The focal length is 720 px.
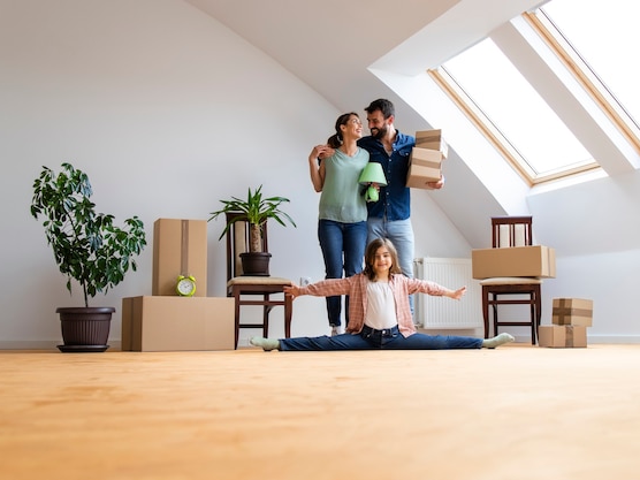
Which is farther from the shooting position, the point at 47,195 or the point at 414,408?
the point at 47,195

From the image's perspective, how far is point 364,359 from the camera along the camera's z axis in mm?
2491

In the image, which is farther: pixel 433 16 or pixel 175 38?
pixel 175 38

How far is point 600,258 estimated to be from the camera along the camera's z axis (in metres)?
4.81

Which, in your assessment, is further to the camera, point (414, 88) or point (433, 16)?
point (414, 88)

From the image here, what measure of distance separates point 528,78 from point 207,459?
4448 mm

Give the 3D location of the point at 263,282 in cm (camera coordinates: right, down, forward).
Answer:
(-33, 25, 427)

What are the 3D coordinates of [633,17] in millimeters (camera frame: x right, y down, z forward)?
(1795, -1271, 4129)

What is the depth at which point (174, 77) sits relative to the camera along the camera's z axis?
207 inches

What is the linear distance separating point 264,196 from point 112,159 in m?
1.09

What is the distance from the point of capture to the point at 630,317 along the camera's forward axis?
14.9ft

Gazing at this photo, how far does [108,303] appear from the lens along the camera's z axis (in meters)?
4.83

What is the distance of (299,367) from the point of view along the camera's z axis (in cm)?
206

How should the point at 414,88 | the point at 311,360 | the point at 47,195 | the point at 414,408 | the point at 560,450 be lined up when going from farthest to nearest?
1. the point at 414,88
2. the point at 47,195
3. the point at 311,360
4. the point at 414,408
5. the point at 560,450

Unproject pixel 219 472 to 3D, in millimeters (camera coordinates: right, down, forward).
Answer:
(-75, 173, 541)

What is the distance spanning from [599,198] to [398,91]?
1534mm

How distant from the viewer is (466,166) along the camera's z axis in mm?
5258

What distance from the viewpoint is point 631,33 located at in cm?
422

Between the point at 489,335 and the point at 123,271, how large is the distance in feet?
8.61

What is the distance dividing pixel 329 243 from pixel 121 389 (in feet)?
8.42

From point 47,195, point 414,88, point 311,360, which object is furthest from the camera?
point 414,88

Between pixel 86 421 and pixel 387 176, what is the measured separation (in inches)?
131

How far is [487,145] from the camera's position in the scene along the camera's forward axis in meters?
5.44
